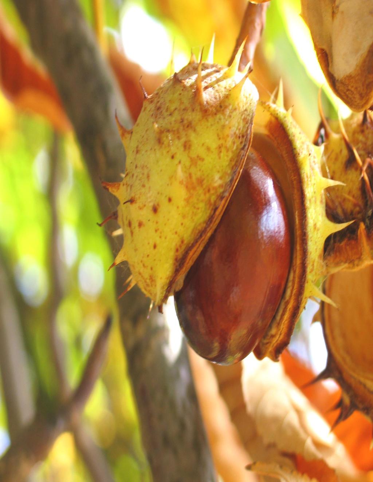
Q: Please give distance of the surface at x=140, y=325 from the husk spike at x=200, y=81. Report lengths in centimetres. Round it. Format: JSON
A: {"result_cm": 5}
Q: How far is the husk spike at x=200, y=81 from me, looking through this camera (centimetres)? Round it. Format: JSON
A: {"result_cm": 13}
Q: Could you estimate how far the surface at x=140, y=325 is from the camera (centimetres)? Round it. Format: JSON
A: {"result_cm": 16}
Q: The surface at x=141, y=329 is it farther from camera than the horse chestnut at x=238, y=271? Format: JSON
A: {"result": true}
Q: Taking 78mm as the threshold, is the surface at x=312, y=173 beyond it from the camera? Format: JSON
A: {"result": true}
